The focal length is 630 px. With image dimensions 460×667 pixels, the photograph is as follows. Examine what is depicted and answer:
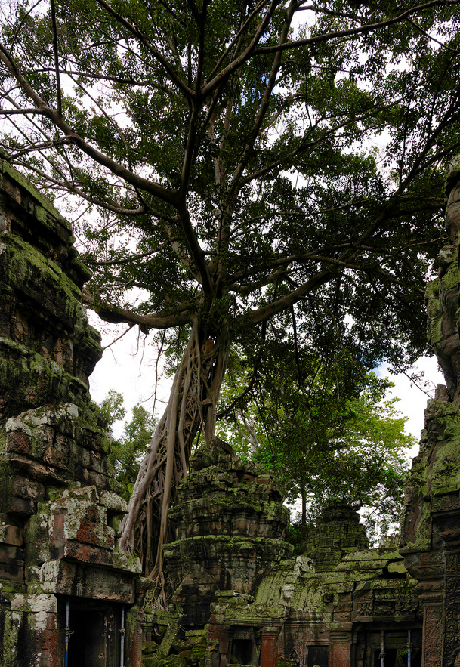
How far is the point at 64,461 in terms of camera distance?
22.3 feet

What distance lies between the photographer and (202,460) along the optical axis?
13.3 m

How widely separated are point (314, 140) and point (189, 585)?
29.4 feet

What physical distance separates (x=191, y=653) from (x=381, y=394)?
669cm

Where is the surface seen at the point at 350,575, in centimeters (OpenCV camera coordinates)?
(166, 333, 875)

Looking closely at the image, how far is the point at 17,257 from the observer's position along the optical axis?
741cm

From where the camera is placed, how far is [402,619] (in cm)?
807

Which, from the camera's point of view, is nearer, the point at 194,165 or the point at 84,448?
the point at 84,448

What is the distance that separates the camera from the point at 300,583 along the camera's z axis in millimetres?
11632

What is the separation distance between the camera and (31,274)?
764cm

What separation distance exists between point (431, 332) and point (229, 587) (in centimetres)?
838

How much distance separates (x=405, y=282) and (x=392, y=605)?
6397mm

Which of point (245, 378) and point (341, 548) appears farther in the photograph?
point (245, 378)

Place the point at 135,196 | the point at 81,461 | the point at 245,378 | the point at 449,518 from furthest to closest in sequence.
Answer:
the point at 245,378, the point at 135,196, the point at 81,461, the point at 449,518

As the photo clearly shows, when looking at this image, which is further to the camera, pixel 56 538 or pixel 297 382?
pixel 297 382

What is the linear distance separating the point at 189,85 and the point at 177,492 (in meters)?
8.57

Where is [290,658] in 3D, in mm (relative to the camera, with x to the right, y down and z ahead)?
(1262, 6769, 13280)

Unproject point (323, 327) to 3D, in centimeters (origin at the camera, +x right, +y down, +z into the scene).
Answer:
(222, -14, 1493)

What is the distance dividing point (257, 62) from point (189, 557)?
966 centimetres

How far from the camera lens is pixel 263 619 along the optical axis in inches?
390

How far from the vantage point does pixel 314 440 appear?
1516cm

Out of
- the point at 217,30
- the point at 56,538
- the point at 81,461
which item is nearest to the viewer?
the point at 56,538

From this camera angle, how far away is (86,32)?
11623 millimetres
